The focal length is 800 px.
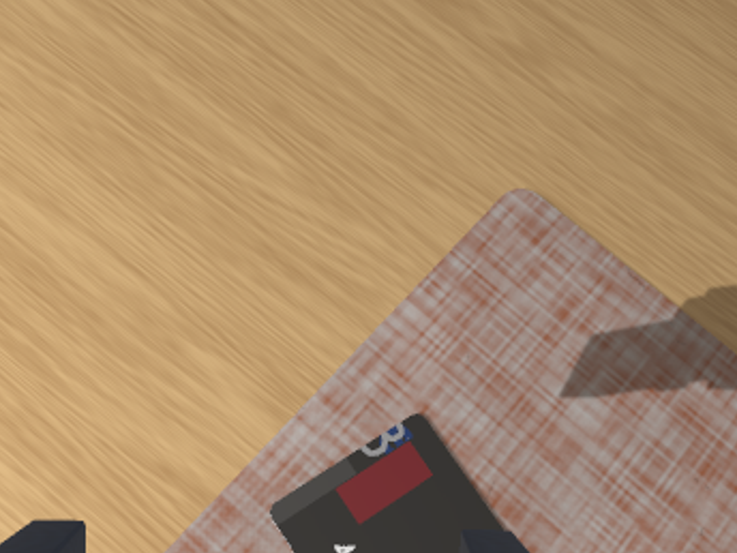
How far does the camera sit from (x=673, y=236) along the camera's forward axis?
0.903ft

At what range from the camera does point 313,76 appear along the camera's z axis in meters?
0.283

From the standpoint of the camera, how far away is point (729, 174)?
28.9 centimetres

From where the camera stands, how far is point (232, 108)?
273mm

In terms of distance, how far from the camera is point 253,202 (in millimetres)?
259

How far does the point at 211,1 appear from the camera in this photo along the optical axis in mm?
290

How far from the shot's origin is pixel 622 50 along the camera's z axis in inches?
12.06

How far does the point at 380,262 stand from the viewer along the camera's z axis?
0.256 metres

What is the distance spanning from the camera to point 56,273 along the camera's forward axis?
24.0 cm
